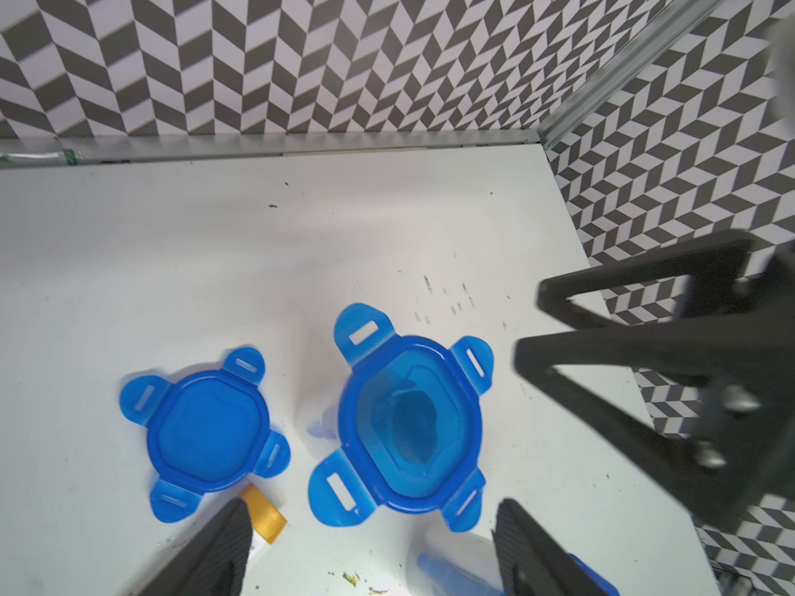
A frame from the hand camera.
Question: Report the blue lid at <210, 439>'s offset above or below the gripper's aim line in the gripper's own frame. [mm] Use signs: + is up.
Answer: -111

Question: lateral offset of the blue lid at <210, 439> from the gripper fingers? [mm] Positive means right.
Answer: -116

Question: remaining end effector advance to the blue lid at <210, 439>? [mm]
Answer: 132

